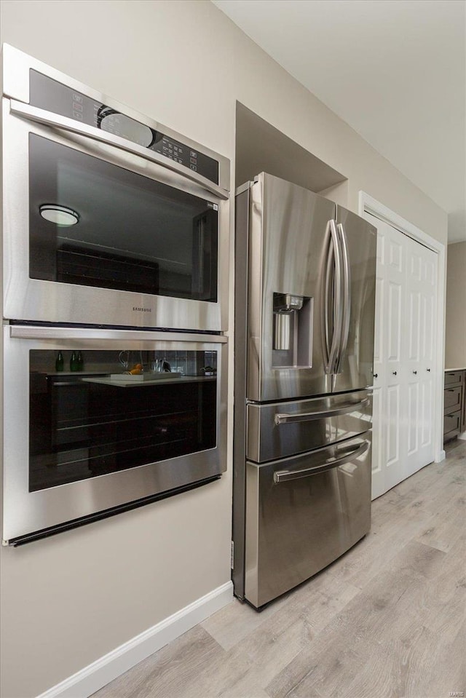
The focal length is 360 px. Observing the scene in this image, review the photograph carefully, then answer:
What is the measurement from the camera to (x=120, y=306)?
3.86 feet

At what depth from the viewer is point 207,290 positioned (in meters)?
1.44

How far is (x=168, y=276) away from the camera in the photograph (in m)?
1.31

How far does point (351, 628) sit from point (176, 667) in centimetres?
73

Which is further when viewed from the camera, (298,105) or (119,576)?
(298,105)

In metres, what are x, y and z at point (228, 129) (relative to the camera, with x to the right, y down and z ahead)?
(-0.02, -0.97, 1.58)

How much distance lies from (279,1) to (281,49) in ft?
0.82

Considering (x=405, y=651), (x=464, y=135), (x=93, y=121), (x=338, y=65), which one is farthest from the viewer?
(x=464, y=135)

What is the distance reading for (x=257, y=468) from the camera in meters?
1.53

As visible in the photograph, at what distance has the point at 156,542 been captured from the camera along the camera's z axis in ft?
4.43

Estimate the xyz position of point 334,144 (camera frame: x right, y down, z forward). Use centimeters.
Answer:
(63, -126, 220)

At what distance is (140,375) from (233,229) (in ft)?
2.61

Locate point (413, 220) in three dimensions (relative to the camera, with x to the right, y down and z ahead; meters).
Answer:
(1.59, -1.13, 3.15)

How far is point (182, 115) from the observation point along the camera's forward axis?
1.41m

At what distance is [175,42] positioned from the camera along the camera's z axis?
1.38 metres

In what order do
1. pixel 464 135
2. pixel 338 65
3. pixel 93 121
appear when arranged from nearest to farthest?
1. pixel 93 121
2. pixel 338 65
3. pixel 464 135

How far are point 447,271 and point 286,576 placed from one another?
478 centimetres

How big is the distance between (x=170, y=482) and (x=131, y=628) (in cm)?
53

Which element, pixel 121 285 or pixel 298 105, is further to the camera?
pixel 298 105

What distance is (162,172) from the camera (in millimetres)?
1273

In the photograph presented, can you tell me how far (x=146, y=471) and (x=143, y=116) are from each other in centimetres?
124

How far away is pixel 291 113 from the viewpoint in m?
1.90
